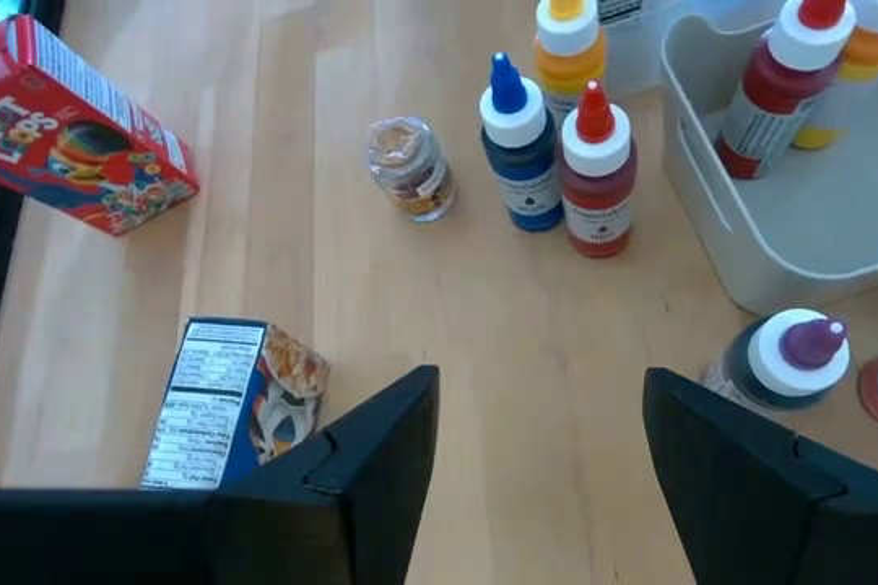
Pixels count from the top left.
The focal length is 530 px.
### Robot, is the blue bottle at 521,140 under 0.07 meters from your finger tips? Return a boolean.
False

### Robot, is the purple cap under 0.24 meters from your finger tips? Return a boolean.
True

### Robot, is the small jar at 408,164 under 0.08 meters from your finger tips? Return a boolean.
False

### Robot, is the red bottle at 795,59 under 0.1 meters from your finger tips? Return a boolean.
False

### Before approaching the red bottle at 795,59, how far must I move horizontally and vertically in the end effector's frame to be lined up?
Right: 0.112 meters / up: 0.074 meters

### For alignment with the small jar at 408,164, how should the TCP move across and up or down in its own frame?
Left: 0.054 meters / up: 0.027 meters

